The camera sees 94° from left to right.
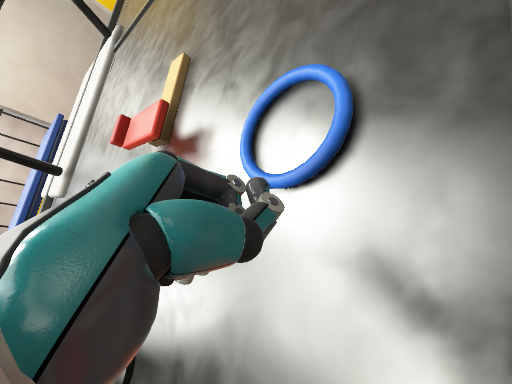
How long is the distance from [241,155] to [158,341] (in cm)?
24.2

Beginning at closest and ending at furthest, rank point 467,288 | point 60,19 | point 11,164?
point 467,288 < point 11,164 < point 60,19

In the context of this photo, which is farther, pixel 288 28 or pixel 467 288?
pixel 288 28

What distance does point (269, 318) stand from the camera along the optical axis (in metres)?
0.19

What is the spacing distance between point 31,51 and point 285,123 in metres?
6.12

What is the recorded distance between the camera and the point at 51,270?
0.04 meters

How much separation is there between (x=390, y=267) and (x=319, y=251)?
1.89 inches

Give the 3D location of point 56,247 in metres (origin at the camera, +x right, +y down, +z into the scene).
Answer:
(-0.035, 0.010, 0.042)

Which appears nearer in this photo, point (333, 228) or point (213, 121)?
point (333, 228)

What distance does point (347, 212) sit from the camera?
0.17m

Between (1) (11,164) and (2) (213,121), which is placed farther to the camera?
(1) (11,164)

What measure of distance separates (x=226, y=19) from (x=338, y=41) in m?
0.27

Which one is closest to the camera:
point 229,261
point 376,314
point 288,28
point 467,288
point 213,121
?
point 229,261

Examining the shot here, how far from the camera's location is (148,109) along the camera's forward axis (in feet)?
1.25

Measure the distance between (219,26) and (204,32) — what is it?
5.5 centimetres

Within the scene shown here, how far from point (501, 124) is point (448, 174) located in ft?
0.11

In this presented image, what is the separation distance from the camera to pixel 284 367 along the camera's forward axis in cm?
17.3

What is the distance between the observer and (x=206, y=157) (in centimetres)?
32.6

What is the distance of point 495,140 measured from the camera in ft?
0.42

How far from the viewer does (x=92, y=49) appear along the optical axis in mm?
4886

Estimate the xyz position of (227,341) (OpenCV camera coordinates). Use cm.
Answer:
(-2.6, 13.4, 21.5)

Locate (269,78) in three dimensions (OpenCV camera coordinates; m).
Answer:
(0.016, -0.132, 0.278)

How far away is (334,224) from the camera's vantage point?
17.7 centimetres
